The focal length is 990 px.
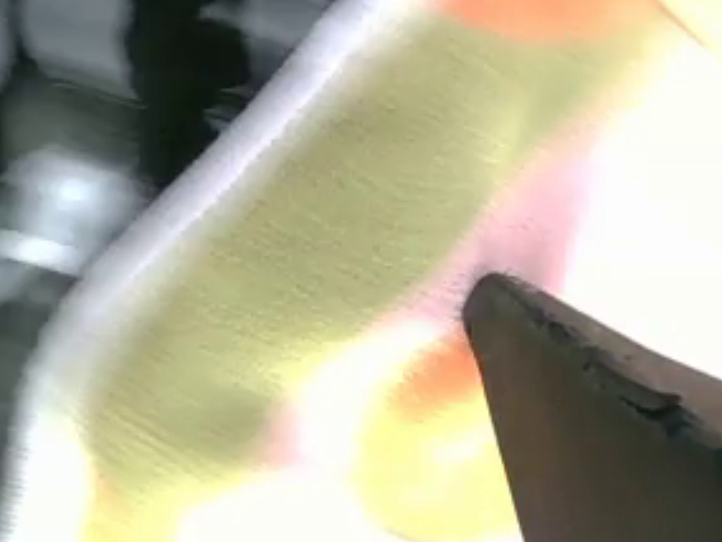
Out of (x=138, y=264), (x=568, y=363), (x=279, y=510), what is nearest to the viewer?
(x=568, y=363)

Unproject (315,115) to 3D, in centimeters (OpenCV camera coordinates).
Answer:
(-0.6, -2.1, 13.5)

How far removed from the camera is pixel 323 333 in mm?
152

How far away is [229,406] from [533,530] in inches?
1.89

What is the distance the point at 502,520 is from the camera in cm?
17.2

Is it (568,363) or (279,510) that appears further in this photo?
(279,510)

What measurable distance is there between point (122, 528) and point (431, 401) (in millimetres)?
54

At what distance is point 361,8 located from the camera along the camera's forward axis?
130mm

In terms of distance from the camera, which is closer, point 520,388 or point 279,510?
point 520,388

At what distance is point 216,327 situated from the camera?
149mm

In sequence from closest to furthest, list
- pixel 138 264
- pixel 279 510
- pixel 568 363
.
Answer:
1. pixel 568 363
2. pixel 138 264
3. pixel 279 510

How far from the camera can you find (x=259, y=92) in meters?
0.13

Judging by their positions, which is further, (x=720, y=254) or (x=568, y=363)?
(x=720, y=254)

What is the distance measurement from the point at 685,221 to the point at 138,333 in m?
0.08

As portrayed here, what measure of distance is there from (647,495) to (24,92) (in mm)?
90

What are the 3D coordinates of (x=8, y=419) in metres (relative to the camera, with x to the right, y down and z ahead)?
(-0.055, 0.024, 0.152)

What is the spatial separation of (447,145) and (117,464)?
2.84 inches

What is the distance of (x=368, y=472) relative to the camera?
164 millimetres

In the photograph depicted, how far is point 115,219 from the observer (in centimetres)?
13.9

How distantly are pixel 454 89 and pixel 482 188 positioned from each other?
0.02 m

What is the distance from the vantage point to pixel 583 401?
0.12m

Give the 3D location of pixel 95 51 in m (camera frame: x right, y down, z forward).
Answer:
(-0.036, -0.030, 0.128)

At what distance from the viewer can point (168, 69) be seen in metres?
0.13
